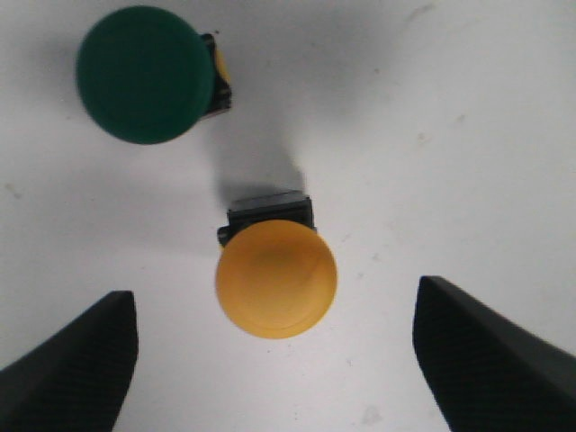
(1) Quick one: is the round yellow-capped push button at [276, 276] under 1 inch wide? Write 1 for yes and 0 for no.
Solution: 0
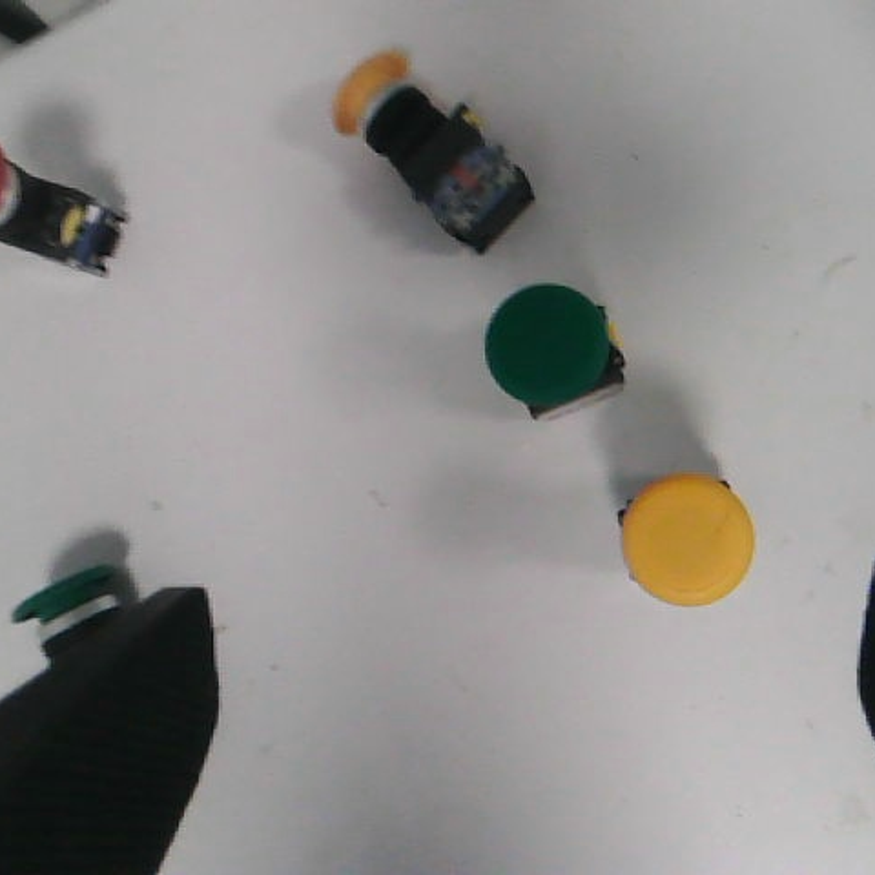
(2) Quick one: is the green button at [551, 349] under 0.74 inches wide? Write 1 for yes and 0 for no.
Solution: 0
